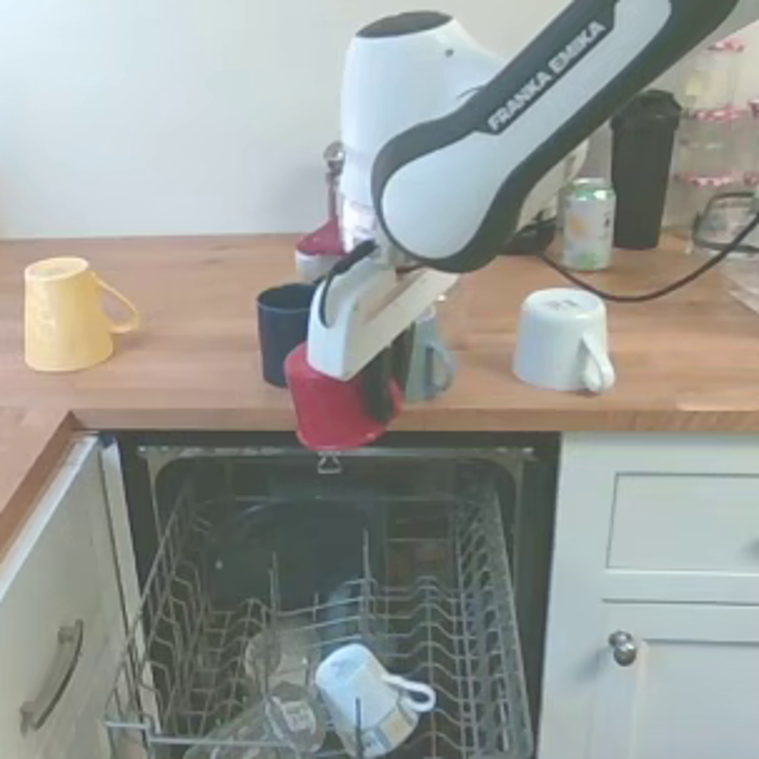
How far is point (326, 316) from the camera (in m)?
0.753
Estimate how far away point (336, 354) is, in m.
0.768
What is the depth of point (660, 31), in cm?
51.8
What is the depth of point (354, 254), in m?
0.759
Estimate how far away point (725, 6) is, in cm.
50.9
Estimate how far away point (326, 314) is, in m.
0.751
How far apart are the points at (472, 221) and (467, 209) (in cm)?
0.9
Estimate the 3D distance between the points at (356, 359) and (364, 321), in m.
0.031
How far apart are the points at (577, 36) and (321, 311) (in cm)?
28.2
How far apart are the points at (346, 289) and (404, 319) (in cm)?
9.7
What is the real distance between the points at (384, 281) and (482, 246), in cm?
15.9
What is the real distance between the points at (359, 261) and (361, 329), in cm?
5.3
